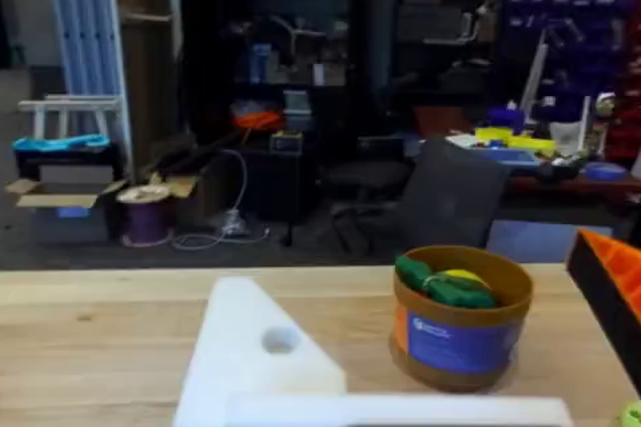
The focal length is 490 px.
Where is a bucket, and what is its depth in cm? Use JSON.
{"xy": [452, 343], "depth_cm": 44.1}
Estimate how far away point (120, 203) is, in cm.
289.9
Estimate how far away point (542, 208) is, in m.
1.84
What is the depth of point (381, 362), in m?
0.51
